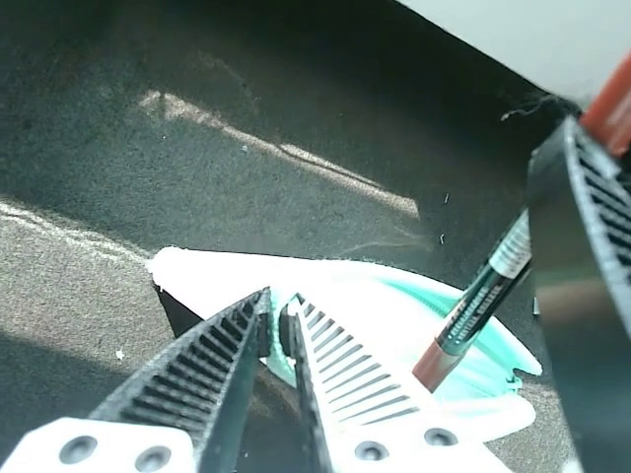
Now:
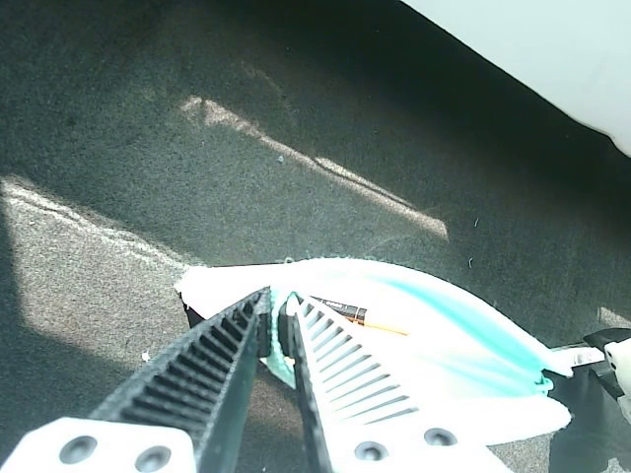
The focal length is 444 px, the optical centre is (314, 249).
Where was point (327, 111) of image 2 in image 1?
[289, 97]
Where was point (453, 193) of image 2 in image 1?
[421, 171]
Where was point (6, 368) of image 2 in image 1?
out of view
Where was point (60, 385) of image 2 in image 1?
[35, 389]
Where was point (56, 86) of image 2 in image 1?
[10, 89]
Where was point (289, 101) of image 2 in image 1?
[250, 90]
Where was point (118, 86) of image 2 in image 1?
[73, 85]
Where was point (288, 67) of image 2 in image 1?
[246, 55]
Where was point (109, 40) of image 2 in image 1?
[61, 40]
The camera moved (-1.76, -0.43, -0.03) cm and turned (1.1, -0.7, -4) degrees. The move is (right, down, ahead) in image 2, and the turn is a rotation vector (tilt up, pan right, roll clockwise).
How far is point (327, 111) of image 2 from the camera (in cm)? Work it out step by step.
In image 1: (289, 97)
Lens distortion: small
With the camera's turn undone = (289, 97) rotated by (-1.1, 0.7, 4) degrees = (305, 105)
Shift in x = 305 - 327 = -22 px
Pixels from centre = 305 - 314 = -9 px
Depth = (focal length · move right - pixels from centre · move ahead) / shift = (444 · (-1.76) - (-9) · (-0.03)) / (-22) = (-781.44 - 0.27) / (-22) = -781.71 / (-22) = 35.5 cm
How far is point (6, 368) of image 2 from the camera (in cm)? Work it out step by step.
In image 1: out of view, so can't triangulate
Depth ≈ 27.1 cm
